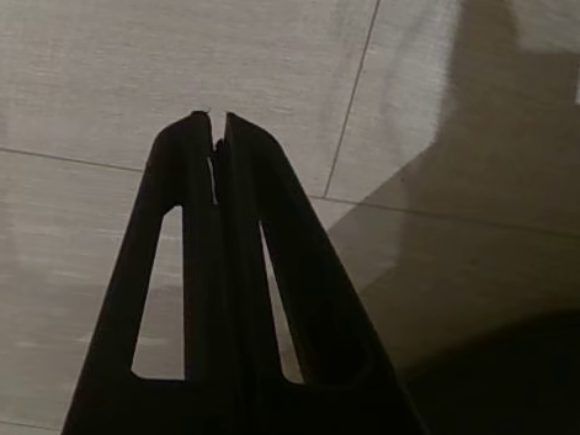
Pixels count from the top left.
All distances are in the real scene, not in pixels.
Prompt: How far is the spot at pixel (x=165, y=32) away from the spot at pixel (x=538, y=229)? A rough figure will do.
Response: Around 0.25 m, point to point.

Prompt: Okay, the spot at pixel (x=165, y=32) versus the spot at pixel (x=538, y=229): which one's closer to the camera?
Response: The spot at pixel (x=165, y=32) is closest.

Prompt: How far is the spot at pixel (x=547, y=227) to the spot at pixel (x=483, y=146)? A rough figure will do.
Response: The distance is about 0.07 m.

Prompt: Say how far the spot at pixel (x=390, y=174) is from the spot at pixel (x=344, y=127). A rough figure will do.
Response: Approximately 0.04 m.

